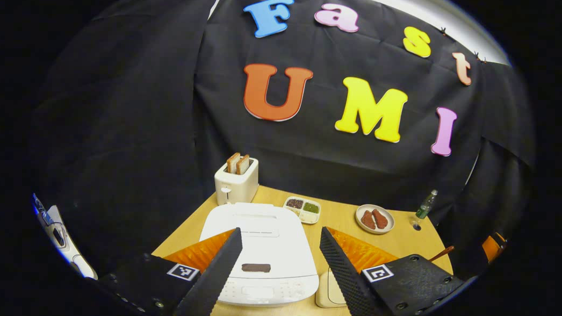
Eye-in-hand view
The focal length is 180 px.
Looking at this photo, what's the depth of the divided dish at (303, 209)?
0.667 metres

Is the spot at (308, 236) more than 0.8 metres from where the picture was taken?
No

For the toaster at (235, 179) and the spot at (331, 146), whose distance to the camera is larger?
The spot at (331, 146)

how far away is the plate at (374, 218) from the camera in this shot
0.622 metres

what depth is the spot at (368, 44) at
0.557 metres

